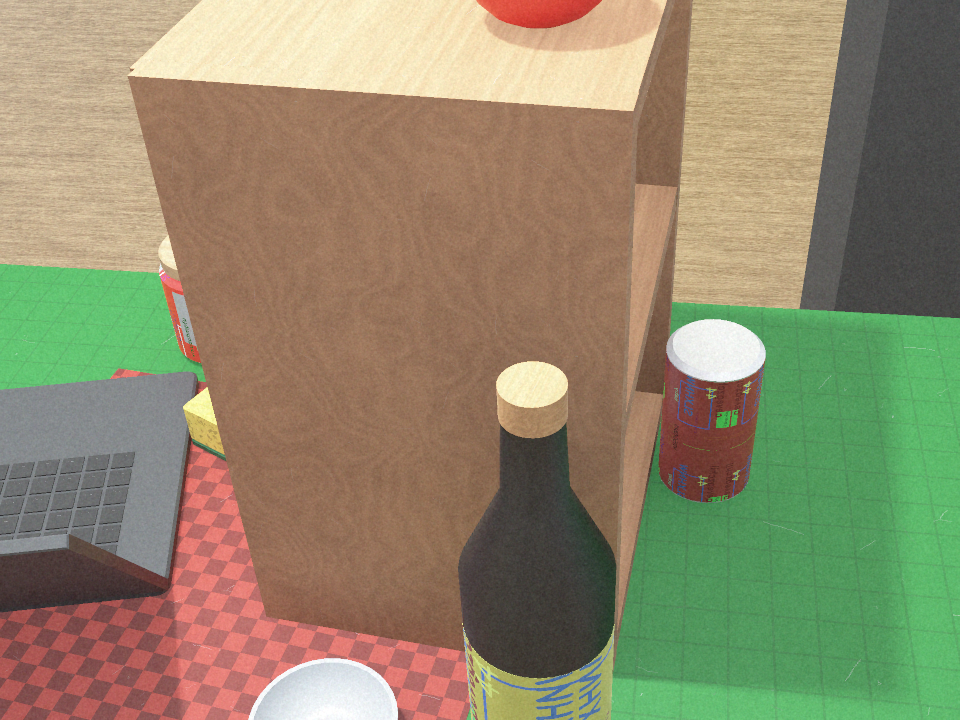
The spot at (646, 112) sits 30 inches from the camera.
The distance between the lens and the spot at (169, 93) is 21 inches.
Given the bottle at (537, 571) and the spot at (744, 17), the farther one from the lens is the spot at (744, 17).
